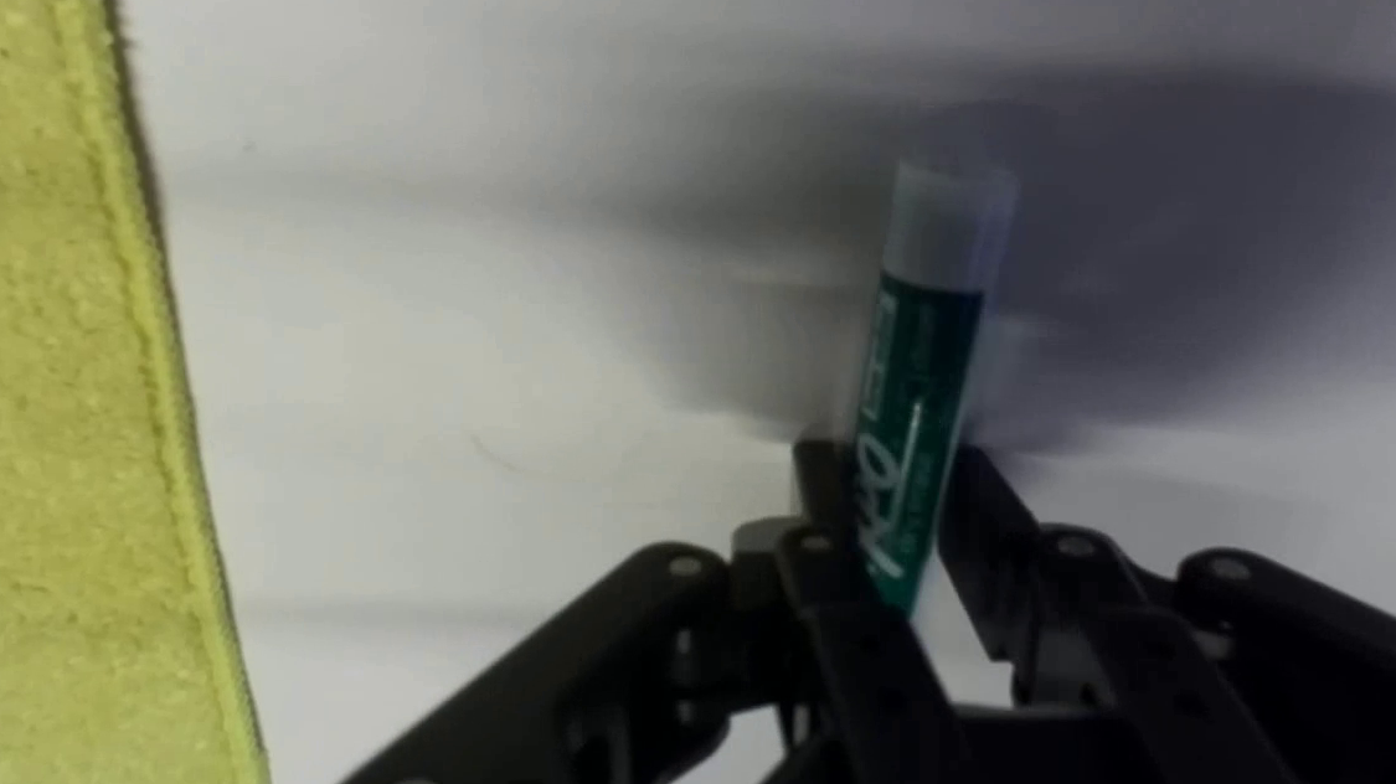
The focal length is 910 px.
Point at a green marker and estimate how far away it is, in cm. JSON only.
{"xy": [923, 391], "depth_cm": 15.1}
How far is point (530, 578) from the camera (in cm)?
19.2
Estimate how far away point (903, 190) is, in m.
0.147
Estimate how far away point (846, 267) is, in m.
0.160
